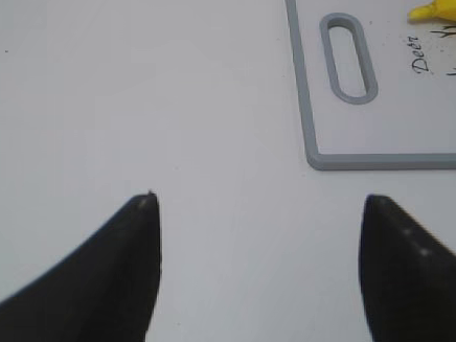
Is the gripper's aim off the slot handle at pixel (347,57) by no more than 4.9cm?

No

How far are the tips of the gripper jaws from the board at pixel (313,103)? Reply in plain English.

The board at pixel (313,103) sits 12.4in from the gripper's fingertips.

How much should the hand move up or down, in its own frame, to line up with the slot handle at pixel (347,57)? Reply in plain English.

The up/down move of the end effector in its own frame that lines it up with the slot handle at pixel (347,57) is 2.2in down.

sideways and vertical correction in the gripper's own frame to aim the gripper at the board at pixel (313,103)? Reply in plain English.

To center the board at pixel (313,103) on the tool axis, the gripper moves 1.9in right and 3.2in down.

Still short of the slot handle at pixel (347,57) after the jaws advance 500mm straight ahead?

No

